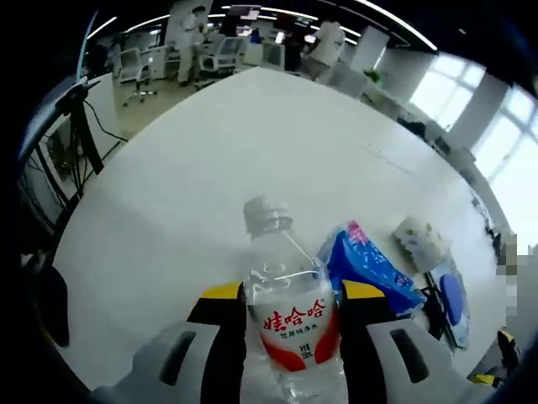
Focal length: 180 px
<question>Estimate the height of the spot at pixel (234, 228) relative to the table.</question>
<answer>0.0 cm</answer>
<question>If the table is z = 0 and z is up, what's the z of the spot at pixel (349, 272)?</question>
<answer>2.4 cm</answer>
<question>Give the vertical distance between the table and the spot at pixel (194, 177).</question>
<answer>0.0 cm</answer>
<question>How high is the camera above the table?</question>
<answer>16.7 cm</answer>
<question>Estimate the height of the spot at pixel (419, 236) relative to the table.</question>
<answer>4.6 cm</answer>
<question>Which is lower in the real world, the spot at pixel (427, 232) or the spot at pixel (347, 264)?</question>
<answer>the spot at pixel (347, 264)</answer>
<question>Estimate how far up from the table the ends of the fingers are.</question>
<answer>4.1 cm</answer>
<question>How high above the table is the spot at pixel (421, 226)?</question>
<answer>5.4 cm</answer>
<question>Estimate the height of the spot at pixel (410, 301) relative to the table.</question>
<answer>4.1 cm</answer>
